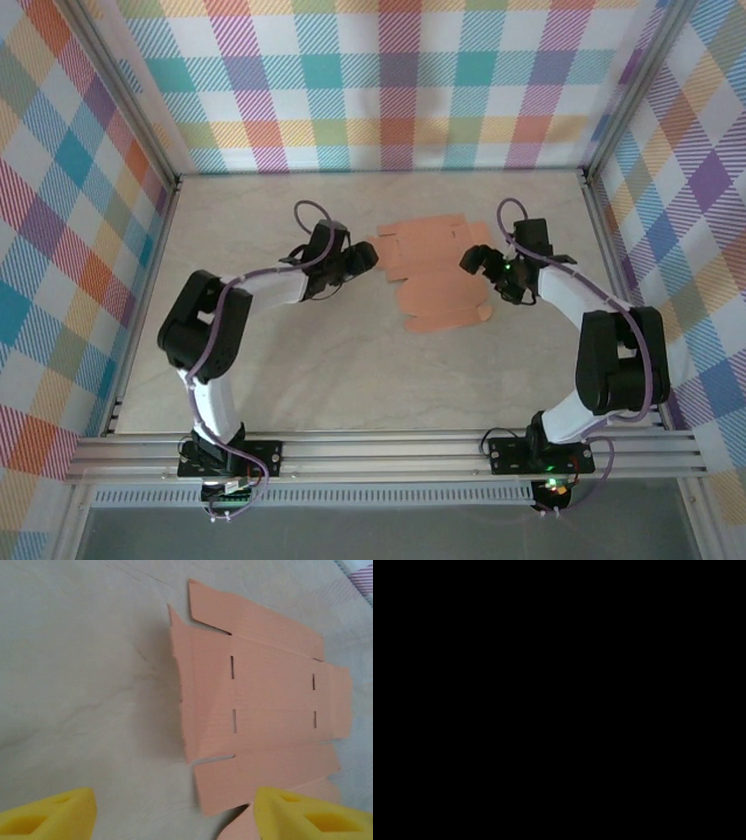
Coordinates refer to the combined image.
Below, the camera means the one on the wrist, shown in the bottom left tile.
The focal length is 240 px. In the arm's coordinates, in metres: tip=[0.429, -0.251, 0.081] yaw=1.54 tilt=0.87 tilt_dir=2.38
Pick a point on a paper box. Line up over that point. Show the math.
Paper box: at (268, 696)
Spot straight below the gripper: (111, 782)
Error right in the picture ≈ 0.158 m
Error up in the picture ≈ 0.068 m
Picture right, in the arm's axes = (cos(yaw), sin(yaw)) = (cos(1.54), sin(1.54)) = (0.031, 1.000)
Picture up, in the arm's axes = (-sin(yaw), cos(yaw)) = (-1.000, 0.031)
Move = error right · picture right + error up · picture up = 0.158 · (0.031, 1.000) + 0.068 · (-1.000, 0.031) = (-0.063, 0.160) m
Goal = tip + move = (0.429, -0.251) + (-0.063, 0.160) = (0.366, -0.091) m
Distance to move = √((-0.063)² + 0.160²) = 0.172 m
Lined up before the move (within 0.02 m)? 0.172 ≥ 0.02, so no
